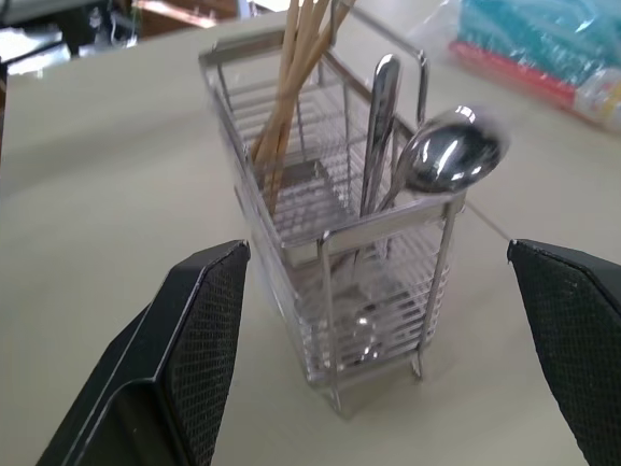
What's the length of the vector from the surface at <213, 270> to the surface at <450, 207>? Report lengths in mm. Straight line: 120 mm.
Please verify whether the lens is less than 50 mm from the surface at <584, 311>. No.
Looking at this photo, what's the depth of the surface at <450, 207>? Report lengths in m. Close to 0.171 m.
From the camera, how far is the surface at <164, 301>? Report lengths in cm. 6.9 cm.
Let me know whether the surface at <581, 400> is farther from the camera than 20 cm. No.
